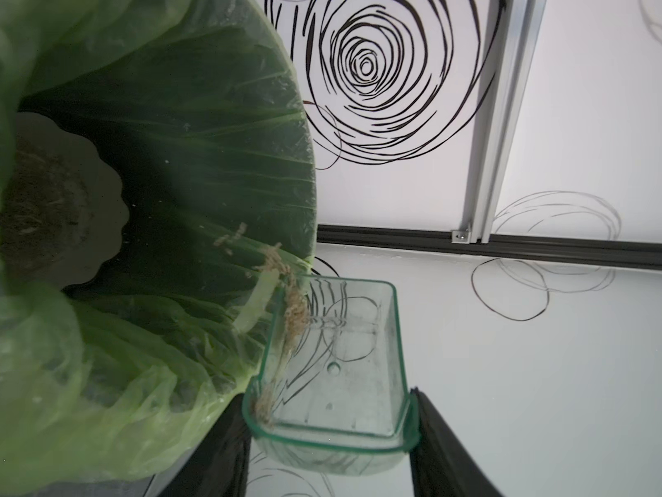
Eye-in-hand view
In the wrist camera view, aligning the jaws with the green-bagged bin located at (x=92, y=378) takes a move of 3 in left and 1 in up.
The z-distance from the camera to the green-bagged bin located at (x=92, y=378) is 3 in.
